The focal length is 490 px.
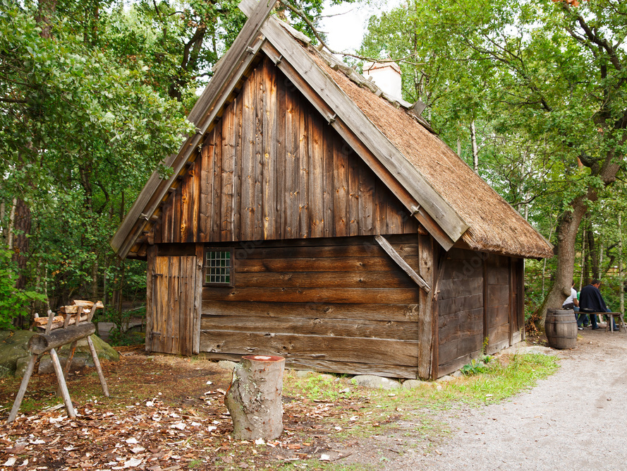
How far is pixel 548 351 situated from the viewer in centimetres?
1096

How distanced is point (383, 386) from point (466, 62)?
42.5 feet

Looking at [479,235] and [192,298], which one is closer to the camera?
[479,235]

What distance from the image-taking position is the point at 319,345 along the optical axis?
855cm

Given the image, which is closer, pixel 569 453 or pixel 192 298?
pixel 569 453

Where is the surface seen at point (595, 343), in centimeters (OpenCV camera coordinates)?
(704, 269, 1213)

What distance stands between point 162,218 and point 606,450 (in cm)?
852

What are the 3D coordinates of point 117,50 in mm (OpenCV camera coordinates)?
(-5418, -5111, 13735)

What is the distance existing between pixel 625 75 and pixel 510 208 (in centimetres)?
445

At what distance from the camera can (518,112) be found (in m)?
15.1

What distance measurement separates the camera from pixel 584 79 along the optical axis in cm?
1412

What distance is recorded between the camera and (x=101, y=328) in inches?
612

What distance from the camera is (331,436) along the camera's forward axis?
5.25 meters

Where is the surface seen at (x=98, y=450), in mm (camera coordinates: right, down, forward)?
(-2076, 2071, 4802)

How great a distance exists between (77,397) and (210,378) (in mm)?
2244

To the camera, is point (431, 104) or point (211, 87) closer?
point (211, 87)

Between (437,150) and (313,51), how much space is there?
385cm

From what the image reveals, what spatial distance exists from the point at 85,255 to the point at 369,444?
9669 mm

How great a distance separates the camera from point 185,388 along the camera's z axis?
25.2ft

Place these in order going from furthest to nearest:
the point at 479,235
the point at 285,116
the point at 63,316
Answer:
1. the point at 285,116
2. the point at 479,235
3. the point at 63,316

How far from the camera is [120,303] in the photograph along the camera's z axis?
1482 cm

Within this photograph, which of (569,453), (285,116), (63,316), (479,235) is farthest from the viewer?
(285,116)

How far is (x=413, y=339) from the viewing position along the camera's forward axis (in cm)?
767
